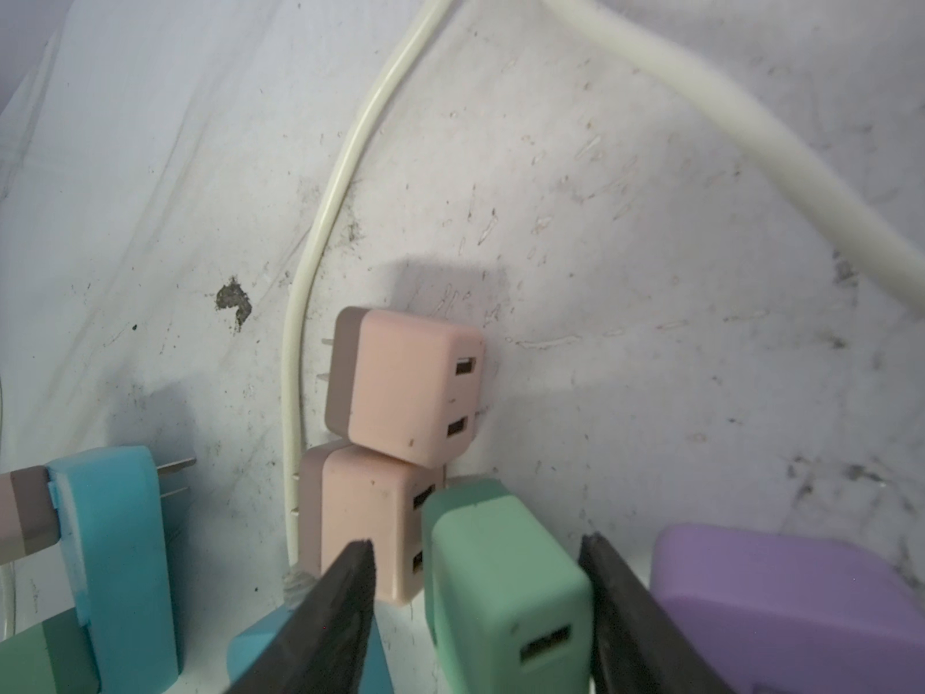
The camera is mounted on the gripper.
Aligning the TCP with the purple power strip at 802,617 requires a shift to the right.
